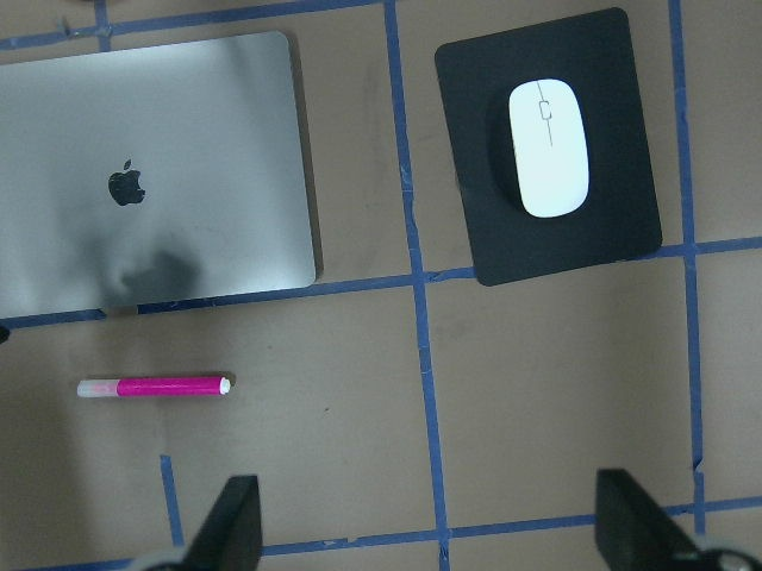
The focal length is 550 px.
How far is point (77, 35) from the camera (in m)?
0.471
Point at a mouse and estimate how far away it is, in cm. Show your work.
Pixel: (549, 137)
Edges: (540, 80), (560, 215)
Apparent size = √((560 - 540)² + (215 - 80)²) = 136 px
Real size ≈ 11.2 cm
Distance = focal length · real size / apparent size = 550 · 11.2 / 136 = 45.3 cm
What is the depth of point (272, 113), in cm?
47.1
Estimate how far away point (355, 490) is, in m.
0.512
